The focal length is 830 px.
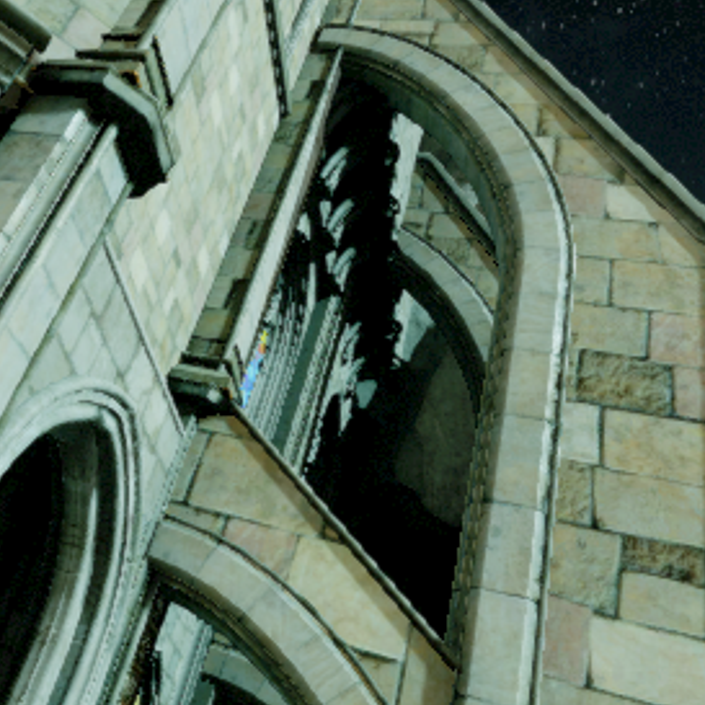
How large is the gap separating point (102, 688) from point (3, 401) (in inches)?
149

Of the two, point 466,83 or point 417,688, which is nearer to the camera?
point 417,688

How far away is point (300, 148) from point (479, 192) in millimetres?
2462

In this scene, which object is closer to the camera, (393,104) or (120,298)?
(120,298)

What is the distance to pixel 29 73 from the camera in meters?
5.72

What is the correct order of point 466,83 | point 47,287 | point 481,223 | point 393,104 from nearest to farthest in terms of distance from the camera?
point 47,287, point 466,83, point 393,104, point 481,223

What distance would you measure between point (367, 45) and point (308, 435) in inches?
254

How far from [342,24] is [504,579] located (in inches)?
356

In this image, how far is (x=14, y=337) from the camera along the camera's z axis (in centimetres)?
489

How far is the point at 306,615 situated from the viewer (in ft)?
25.7

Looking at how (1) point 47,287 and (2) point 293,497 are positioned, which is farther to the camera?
(2) point 293,497

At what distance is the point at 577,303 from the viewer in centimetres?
977

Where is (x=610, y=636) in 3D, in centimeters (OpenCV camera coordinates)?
(205, 234, 772)

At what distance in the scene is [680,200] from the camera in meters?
10.5

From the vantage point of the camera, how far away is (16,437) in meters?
5.43

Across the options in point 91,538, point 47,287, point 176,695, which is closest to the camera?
point 47,287

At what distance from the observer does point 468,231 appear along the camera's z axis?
53.1ft

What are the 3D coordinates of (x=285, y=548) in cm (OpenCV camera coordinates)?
(-71, 188, 822)

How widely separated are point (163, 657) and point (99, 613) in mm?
3499

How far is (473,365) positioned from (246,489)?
6.77m

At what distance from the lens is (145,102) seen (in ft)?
18.9

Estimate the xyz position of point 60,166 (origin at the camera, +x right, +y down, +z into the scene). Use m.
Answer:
(-2.02, -1.29, 5.36)

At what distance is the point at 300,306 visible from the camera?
14444 mm
